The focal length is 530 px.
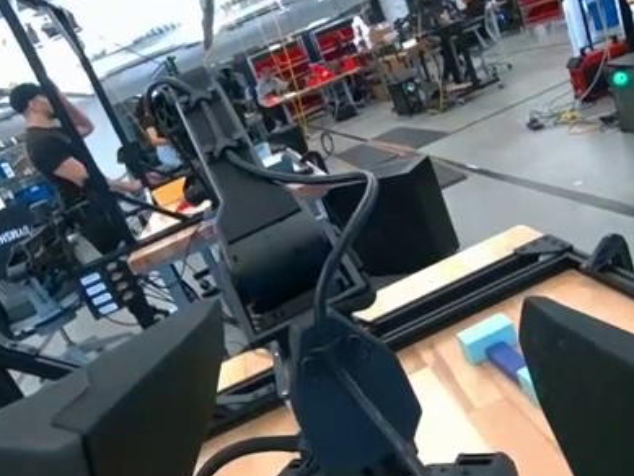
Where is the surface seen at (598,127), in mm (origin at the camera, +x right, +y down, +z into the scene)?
(2137, -835, 3877)

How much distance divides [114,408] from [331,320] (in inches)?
7.88

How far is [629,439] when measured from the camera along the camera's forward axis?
0.239 ft

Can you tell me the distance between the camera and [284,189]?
344 mm

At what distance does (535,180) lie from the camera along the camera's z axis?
339.7 centimetres

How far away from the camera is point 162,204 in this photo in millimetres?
2226

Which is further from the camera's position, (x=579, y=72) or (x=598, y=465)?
(x=579, y=72)

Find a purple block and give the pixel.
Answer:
(512,364)

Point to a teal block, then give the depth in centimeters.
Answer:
[484, 334], 60.0 centimeters

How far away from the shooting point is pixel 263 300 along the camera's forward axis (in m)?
0.310

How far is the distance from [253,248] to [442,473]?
169 mm

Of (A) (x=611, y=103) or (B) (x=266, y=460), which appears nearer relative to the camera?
(B) (x=266, y=460)

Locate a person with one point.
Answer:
(59,158)

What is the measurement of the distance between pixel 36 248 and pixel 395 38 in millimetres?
4748

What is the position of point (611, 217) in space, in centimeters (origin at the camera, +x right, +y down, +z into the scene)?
(147.1, -10.3, 255.9)

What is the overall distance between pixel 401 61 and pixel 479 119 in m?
1.150

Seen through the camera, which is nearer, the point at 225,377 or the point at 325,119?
the point at 225,377

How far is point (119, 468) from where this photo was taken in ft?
0.210

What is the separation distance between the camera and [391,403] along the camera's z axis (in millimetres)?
263

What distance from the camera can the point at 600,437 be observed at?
0.080 meters
